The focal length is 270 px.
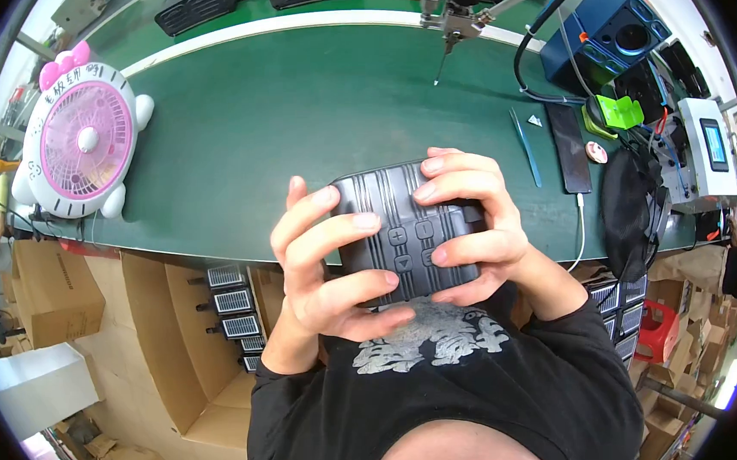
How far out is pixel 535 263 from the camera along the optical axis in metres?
0.24

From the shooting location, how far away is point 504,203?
0.15 metres

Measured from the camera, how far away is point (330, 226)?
0.422 feet

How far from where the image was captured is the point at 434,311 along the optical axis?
38.7cm

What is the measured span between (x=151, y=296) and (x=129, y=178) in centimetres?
39.1

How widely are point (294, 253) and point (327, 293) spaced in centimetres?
2.7

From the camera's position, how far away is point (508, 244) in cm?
13.6

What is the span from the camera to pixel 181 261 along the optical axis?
0.72 meters

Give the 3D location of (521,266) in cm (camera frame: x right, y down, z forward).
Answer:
(15.4, 3.7, 23.4)

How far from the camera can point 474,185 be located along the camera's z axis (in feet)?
0.46

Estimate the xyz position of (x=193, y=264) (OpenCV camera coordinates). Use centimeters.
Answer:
(-61.5, 12.6, 78.2)

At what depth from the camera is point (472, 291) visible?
169 millimetres

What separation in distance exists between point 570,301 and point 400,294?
254 mm

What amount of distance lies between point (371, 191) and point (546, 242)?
1.074ft

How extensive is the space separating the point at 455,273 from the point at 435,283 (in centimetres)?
1.4

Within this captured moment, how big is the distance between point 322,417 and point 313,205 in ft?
0.70

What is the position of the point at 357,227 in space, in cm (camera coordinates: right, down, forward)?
(-0.5, -0.1, 12.7)

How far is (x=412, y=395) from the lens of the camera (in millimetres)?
210
